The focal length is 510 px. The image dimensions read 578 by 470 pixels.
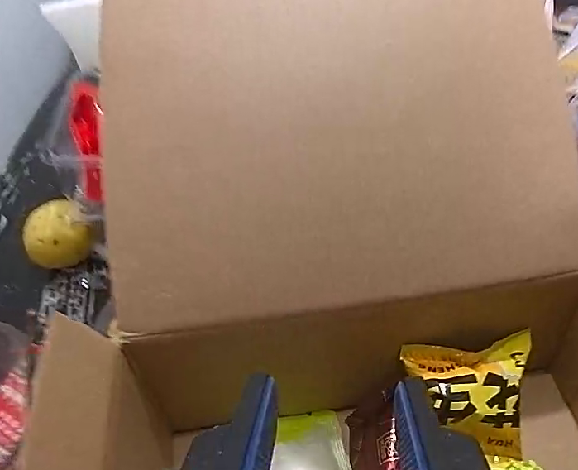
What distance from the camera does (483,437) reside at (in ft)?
0.74

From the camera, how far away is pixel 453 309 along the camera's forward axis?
0.746ft

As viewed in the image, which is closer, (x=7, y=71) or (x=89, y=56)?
(x=89, y=56)

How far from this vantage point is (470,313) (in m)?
0.23

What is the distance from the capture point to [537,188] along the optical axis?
22.0 cm

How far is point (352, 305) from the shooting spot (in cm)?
21.8

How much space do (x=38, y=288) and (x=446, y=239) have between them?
12.46 inches

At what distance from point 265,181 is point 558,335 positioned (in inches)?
7.19

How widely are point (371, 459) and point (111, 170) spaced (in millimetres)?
183

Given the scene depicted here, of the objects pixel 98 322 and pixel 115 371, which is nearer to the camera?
pixel 115 371

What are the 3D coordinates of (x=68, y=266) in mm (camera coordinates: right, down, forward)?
(-175, 23, 374)

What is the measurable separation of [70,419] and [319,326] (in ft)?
0.37

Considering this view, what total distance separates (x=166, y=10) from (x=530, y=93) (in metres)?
0.18

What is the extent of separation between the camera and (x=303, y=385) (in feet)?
0.82

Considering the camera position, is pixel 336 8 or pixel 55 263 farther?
pixel 55 263

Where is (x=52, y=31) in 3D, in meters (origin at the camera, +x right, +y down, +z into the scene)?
(-0.396, -0.337, 0.731)

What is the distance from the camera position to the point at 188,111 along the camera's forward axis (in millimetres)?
220

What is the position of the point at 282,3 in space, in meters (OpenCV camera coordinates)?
(-0.005, -0.110, 0.225)

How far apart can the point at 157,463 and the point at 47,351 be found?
93mm

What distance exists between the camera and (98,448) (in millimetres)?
172

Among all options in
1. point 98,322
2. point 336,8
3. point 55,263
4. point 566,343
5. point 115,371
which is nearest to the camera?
point 115,371

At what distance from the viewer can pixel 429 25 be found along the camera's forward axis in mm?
224

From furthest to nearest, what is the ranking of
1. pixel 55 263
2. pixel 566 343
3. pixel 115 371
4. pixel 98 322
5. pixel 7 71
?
1. pixel 7 71
2. pixel 55 263
3. pixel 98 322
4. pixel 566 343
5. pixel 115 371
